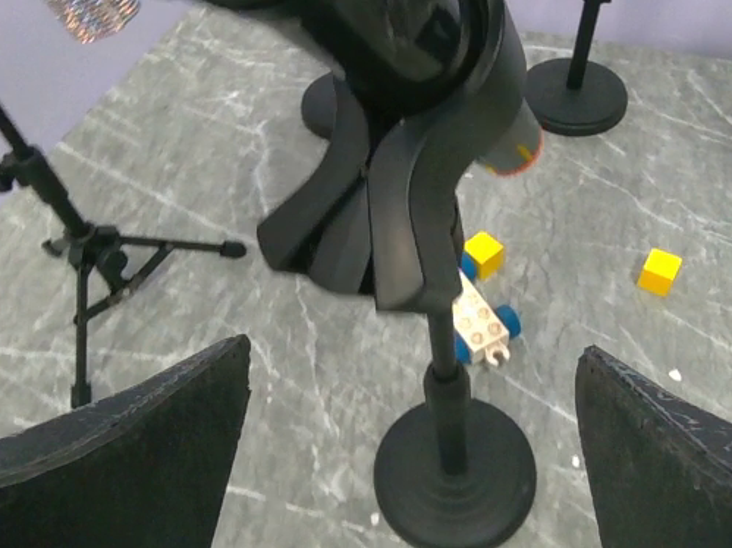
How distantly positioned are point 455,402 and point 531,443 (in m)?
0.131

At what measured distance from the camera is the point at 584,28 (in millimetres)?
581

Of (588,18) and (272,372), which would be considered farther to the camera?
(588,18)

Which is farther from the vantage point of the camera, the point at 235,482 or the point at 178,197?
the point at 178,197

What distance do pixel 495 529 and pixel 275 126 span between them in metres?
0.461

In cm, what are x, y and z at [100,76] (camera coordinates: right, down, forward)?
(-29.1, -21.9, 73.8)

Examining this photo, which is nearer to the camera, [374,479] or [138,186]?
[374,479]

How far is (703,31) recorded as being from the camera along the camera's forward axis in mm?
704

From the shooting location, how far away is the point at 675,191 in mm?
564

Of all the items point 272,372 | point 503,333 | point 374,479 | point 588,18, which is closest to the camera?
point 374,479

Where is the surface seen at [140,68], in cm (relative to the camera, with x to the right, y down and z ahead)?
(-25.9, -23.9, 76.6)

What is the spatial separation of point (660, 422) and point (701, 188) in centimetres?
55.2

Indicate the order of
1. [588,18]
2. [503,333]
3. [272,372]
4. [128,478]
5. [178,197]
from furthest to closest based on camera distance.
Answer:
[178,197] → [588,18] → [272,372] → [503,333] → [128,478]

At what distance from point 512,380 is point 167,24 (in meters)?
0.629

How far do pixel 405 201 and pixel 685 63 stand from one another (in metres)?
0.641

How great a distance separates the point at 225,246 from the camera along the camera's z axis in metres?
0.564

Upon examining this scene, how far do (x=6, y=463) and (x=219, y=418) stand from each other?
5.5 cm

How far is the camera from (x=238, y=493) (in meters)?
0.443

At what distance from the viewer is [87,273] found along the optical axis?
0.492 meters

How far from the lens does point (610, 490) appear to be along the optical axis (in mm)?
113

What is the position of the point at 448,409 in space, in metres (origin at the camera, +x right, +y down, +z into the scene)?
(0.045, 0.074, 0.343)

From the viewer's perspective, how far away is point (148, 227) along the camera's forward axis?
60.8 centimetres

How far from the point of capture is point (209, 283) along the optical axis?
560 millimetres
